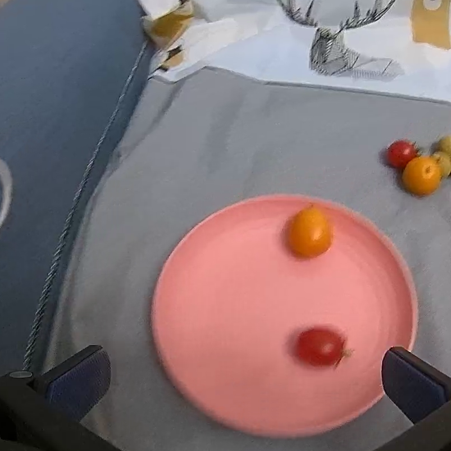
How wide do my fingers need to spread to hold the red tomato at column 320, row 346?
around 34 mm
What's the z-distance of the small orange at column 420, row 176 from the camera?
around 370 mm
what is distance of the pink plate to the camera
around 328 mm
